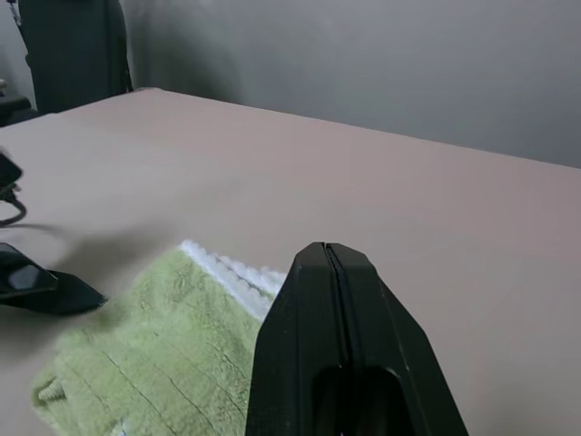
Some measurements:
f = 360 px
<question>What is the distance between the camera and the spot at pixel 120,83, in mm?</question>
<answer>Around 851 mm.</answer>
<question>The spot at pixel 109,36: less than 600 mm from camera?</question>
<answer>no</answer>
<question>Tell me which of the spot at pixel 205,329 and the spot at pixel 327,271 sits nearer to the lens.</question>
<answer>The spot at pixel 327,271, it seems.</answer>
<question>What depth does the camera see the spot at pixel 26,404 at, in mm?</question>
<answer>Its depth is about 175 mm.</answer>
